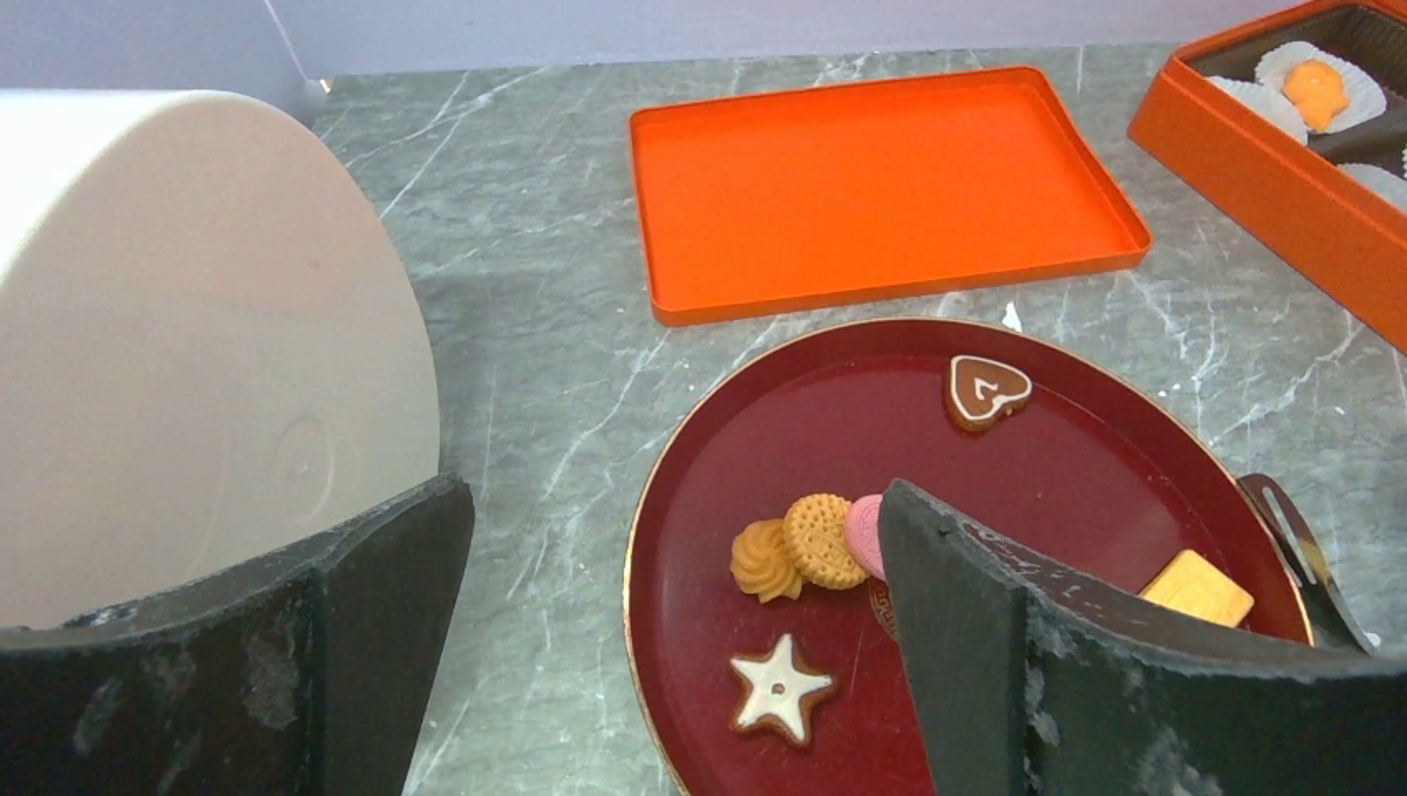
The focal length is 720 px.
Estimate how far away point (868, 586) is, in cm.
34.7
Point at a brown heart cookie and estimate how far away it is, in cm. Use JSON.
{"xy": [989, 388], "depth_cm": 39.4}
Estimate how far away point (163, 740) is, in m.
0.065
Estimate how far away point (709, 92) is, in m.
0.570
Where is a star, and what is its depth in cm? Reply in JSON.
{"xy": [783, 689], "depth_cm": 31.3}
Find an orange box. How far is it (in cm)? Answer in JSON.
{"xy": [1268, 178], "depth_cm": 44.2}
